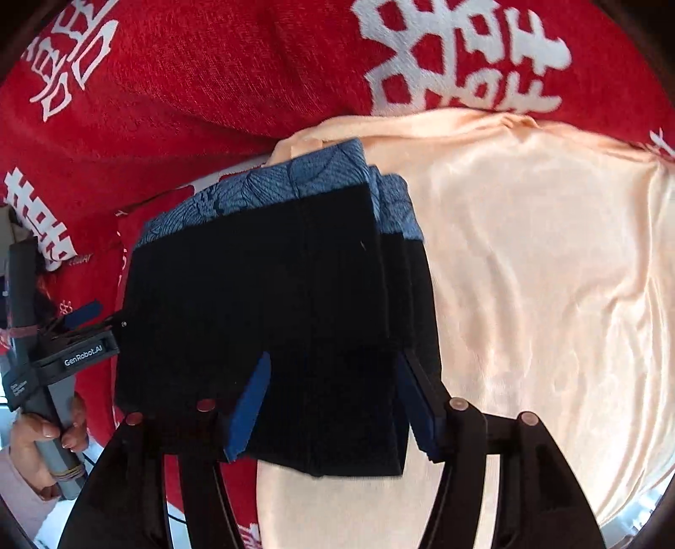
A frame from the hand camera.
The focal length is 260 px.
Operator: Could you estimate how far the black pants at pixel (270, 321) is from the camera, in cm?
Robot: About 13.8 centimetres.
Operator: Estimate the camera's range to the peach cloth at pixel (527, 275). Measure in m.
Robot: About 0.156 metres.
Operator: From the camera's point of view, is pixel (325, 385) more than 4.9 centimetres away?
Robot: Yes.
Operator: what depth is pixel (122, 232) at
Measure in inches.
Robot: About 13.7 inches.
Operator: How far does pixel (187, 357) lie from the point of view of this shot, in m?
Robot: About 0.151 metres.
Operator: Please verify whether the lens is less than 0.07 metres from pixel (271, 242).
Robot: No.
